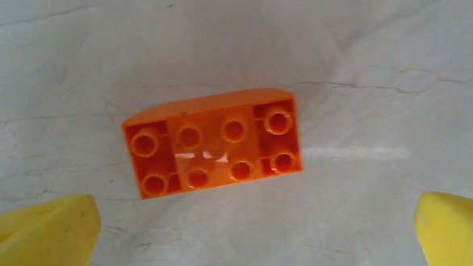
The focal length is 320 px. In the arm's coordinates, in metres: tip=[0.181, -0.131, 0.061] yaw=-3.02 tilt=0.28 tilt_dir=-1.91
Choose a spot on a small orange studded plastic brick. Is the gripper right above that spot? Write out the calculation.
Small orange studded plastic brick: pixel (214, 154)
Spot straight below the gripper: (247, 171)
Error right in the image ≈ -0.011 m
Error up in the image ≈ 0.006 m
Image right, in the arm's axes = (cos(yaw), sin(yaw)) = (cos(-3.02), sin(-3.02)) = (-0.993, -0.121)
Image up, in the arm's axes = (-sin(yaw), cos(yaw)) = (0.121, -0.993)
Move = error right × image right + error up × image up = -0.011 × (-0.993, -0.121) + 0.006 × (0.121, -0.993) = (0.012, -0.005) m
Target = tip + move = (0.181, -0.131) + (0.012, -0.005) = (0.193, -0.136) m
Length of the move = √(0.012² + (-0.005)²) = 0.013 m
Lined up (within 0.02 m)? 0.013 < 0.02, so yes
